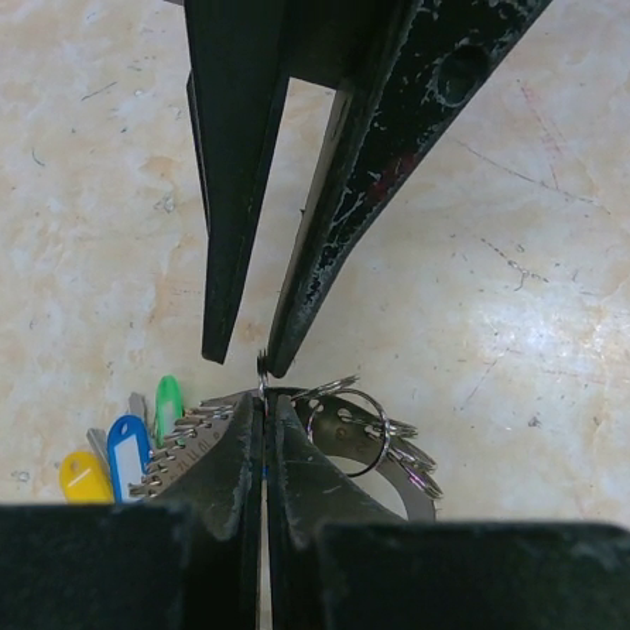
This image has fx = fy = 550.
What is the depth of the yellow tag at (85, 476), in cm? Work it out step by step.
True span ≈ 2.1 cm
Edges: (60, 476), (106, 476)
Span in pixels = 106 − 60 = 46 px
Depth = focal length × true span ÷ span in pixels = 550 × 2.1 ÷ 46 = 25.1 cm
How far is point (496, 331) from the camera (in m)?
0.225
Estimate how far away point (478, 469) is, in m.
0.211
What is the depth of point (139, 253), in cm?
28.7
